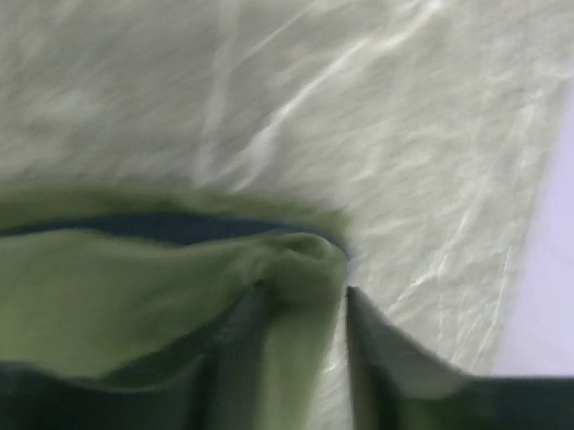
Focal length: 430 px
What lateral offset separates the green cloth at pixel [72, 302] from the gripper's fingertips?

left 7.9 cm

